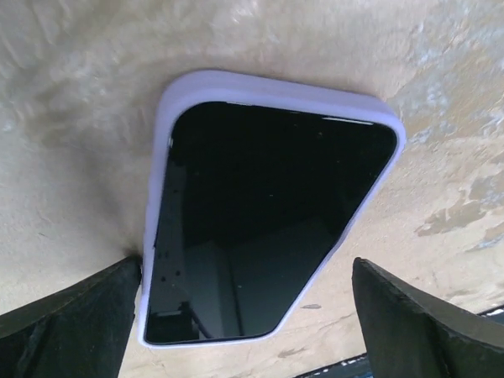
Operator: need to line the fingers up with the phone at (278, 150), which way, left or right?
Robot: Right
